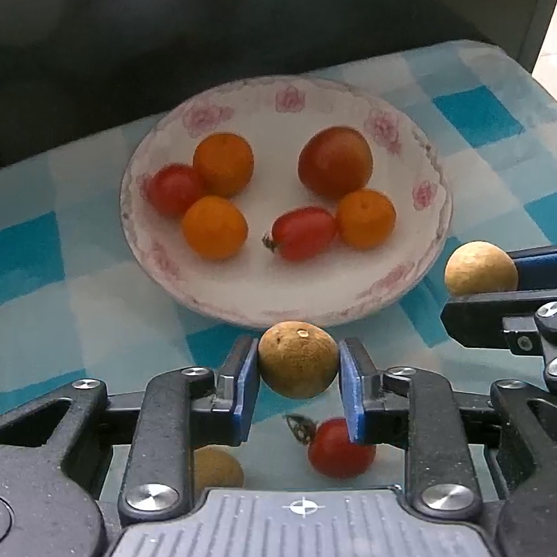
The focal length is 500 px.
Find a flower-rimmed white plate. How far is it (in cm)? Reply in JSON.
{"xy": [254, 290], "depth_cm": 25.4}
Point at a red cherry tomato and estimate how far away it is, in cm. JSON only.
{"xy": [336, 456], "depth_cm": 19.3}
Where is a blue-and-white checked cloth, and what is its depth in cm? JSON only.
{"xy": [45, 299], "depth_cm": 25.2}
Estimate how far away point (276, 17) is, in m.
0.31
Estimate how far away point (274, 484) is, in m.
0.20
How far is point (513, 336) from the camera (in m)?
0.13
